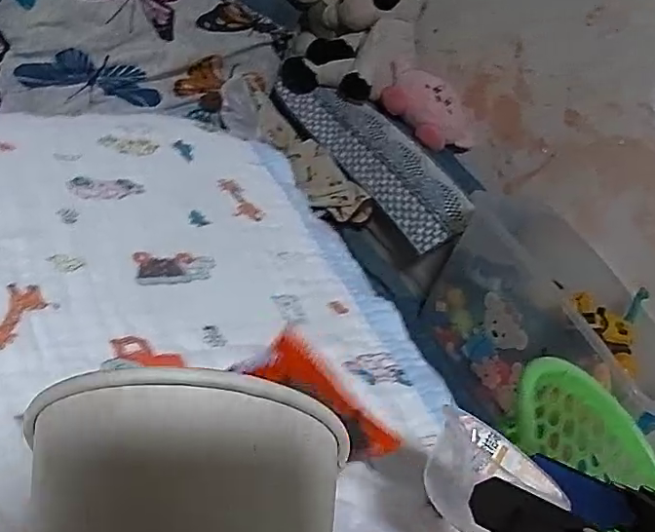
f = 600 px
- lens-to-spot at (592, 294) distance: 1.066 m.
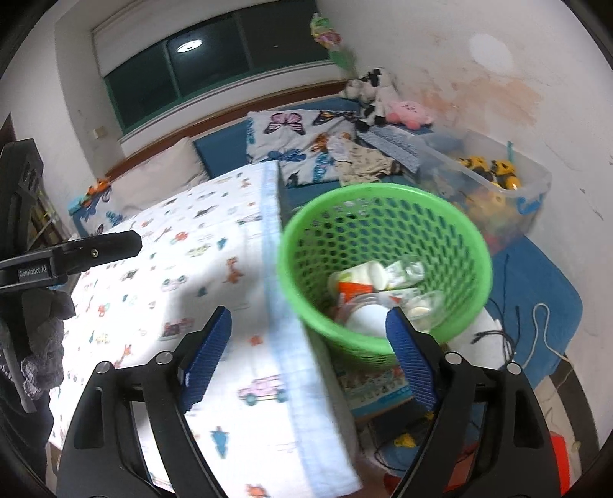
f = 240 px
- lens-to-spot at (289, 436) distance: 0.144 m.
